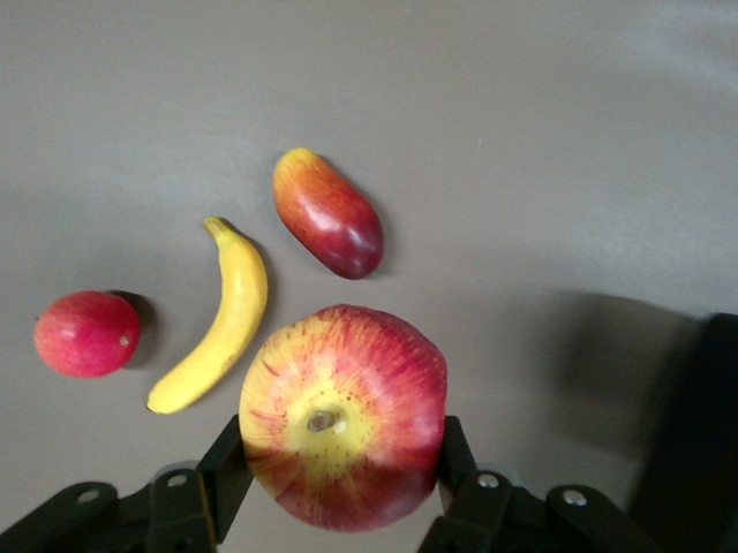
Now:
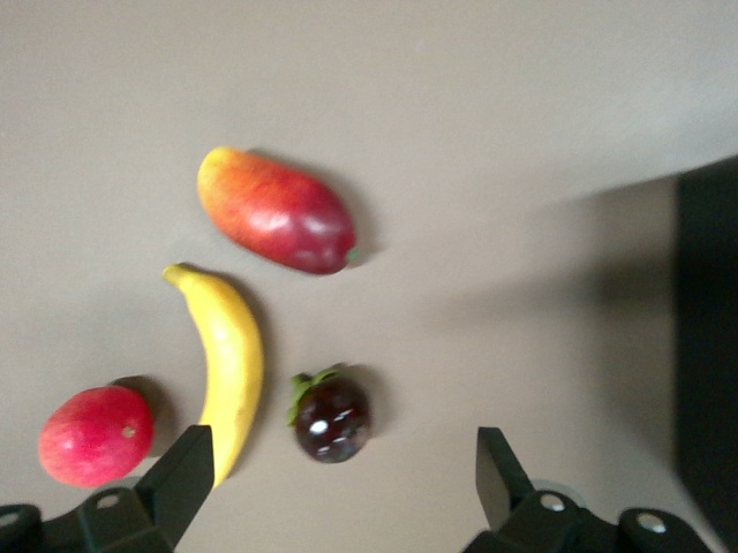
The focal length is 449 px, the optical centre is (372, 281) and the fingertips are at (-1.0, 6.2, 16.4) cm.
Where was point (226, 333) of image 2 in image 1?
[244, 292]
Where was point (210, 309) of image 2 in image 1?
[238, 267]
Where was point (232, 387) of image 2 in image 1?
[231, 336]
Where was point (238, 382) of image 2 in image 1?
[239, 334]
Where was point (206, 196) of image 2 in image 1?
[282, 182]
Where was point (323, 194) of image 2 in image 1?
[373, 220]
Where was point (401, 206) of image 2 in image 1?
[419, 248]
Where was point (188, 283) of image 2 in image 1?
[226, 239]
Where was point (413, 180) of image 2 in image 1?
[436, 233]
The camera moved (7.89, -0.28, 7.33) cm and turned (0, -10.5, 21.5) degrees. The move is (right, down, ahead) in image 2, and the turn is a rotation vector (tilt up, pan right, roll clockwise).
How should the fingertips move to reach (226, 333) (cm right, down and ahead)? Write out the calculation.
Match in image 1: (244, 292)
Lens distortion: small
Without the rotation = (244, 292) rotated by (0, 10.5, -21.5) degrees = (340, 321)
Disparity in x = 340 − 226 = 114 px
Pixels from centre = 340 − 372 = -32 px
Depth = (focal length × move right − pixels from centre × move ahead) ÷ disparity = (449 × 7.89 − (-32) × 7.33) ÷ 114 = (3542.61 − (-234.56)) ÷ 114 = 3777.17 ÷ 114 = 33.1 cm
Right of the camera = (x − centre x) × depth ÷ focal length = (226 − 372) × 33.1 ÷ 449 = -10.8 cm
Down from the camera = (y − centre y) × depth ÷ focal length = (333 − 281) × 33.1 ÷ 449 = 3.8 cm
From the fingertips = (right, down, depth) − fingertips = (-10.8, 3.8, 33.1) − (-1.0, 6.2, 16.4) = (-9.8, -2.4, 16.7) cm
Between the fingers? no
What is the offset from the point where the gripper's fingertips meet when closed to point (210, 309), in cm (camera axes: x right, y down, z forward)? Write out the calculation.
Match in image 1: (238, 267)
Lens distortion: small
Without the rotation = (238, 267) rotated by (0, 10.5, -21.5) degrees = (326, 301)
Disparity in x = 326 − 210 = 116 px
Pixels from centre = 326 − 372 = -46 px
Depth = (focal length × move right − pixels from centre × move ahead) ÷ disparity = (449 × 7.89 − (-46) × 7.33) ÷ 116 = (3542.61 − (-337.18)) ÷ 116 = 3879.79 ÷ 116 = 33.4 cm
Right of the camera = (x − centre x) × depth ÷ focal length = (210 − 372) × 33.4 ÷ 449 = -12.1 cm
Down from the camera = (y − centre y) × depth ÷ focal length = (309 − 281) × 33.4 ÷ 449 = 2.1 cm
From the fingertips = (right, down, depth) − fingertips = (-12.1, 2.1, 33.4) − (-1.0, 6.2, 16.4) = (-11.1, -4.1, 17.0) cm
Between the fingers? no
